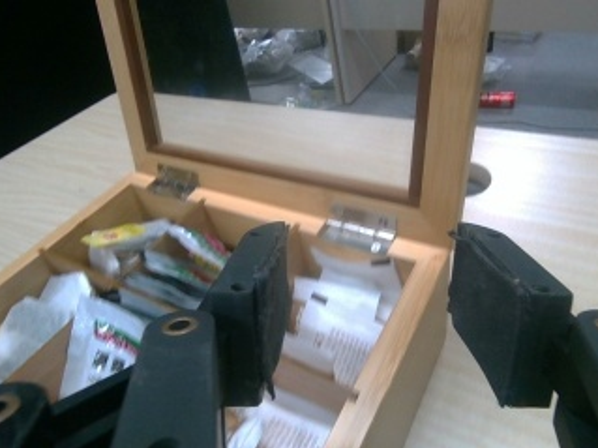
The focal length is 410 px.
Operator: depth of the surface at (544, 347)
Answer in mm.
Robot: 67 mm
Operator: closer to camera: the surface at (358, 203) or the surface at (60, 107)?
Robot: the surface at (358, 203)
Operator: Estimate the distance between the camera and the surface at (165, 214). Answer in mm.
Robot: 283 mm
Operator: How much farther into the scene does the surface at (263, 218) lie than the surface at (255, 276), in mm?
Robot: 153 mm
Operator: The surface at (426, 30) — depth, in mm?
Robot: 156 mm
Operator: Tell me how far it is between the surface at (263, 218) and the surface at (426, 30). Answer in mm.
Robot: 125 mm
